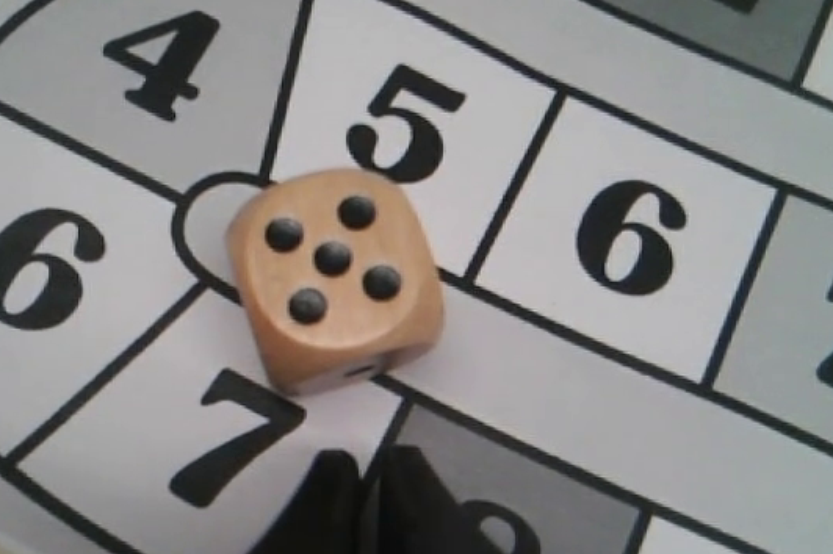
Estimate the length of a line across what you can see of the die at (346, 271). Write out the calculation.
True size ≈ 2.9 cm
Endpoints: (242, 306), (428, 245)
Size in pixels = √((428 - 242)² + (306 - 245)²) = 196 px
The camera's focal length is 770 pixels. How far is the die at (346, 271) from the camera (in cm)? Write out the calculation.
Depth = focal length · true size / size in pixels = 770 · 2.9 / 196 = 11.4 cm
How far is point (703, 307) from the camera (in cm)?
14.4
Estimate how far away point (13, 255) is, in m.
0.139
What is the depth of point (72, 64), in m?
0.149
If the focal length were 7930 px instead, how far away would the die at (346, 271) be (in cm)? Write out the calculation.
Depth = focal length · true size / size in pixels = 7930 · 2.9 / 196 = 117.3 cm
